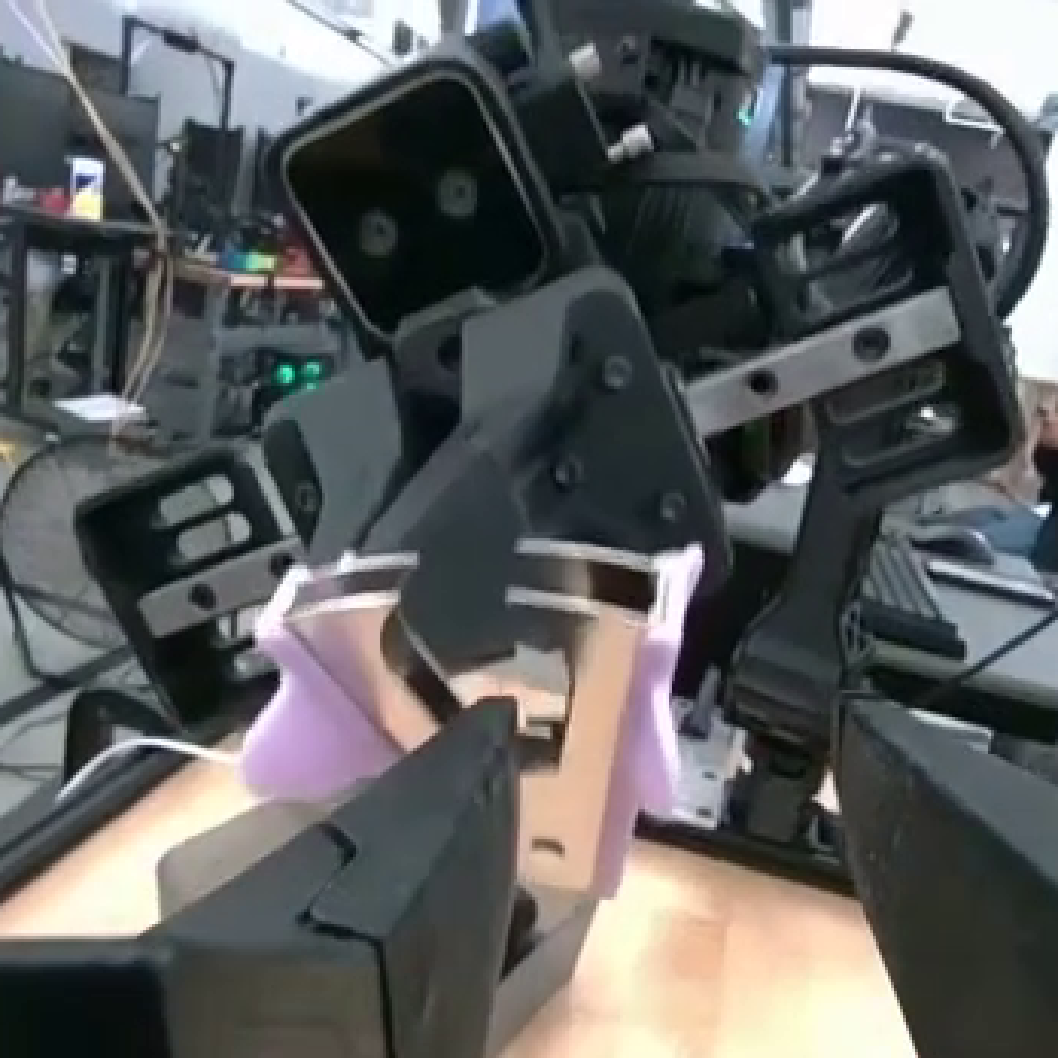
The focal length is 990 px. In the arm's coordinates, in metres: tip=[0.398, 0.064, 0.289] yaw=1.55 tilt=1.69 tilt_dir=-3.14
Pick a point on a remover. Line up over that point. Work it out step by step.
Remover: at (326, 706)
Spot straight below the gripper: (674, 729)
Error right in the picture ≈ -0.038 m
Error up in the picture ≈ -0.002 m
Picture right, in the arm's axes = (cos(yaw), sin(yaw)) = (cos(1.55), sin(1.55)) = (0.021, 1.000)
Picture up, in the arm's axes = (-sin(yaw), cos(yaw)) = (-1.000, 0.021)
Move = error right * picture right + error up * picture up = -0.038 * (0.021, 1.000) + (-0.002) * (-1.000, 0.021) = (0.001, -0.038) m
Goal = tip + move = (0.398, 0.064) + (0.001, -0.038) = (0.399, 0.026) m
Distance to move = sqrt(0.001^2 + (-0.038)^2) = 0.038 m
Lined up to begin with (within 0.02 m)? 0.038 >= 0.02, so no
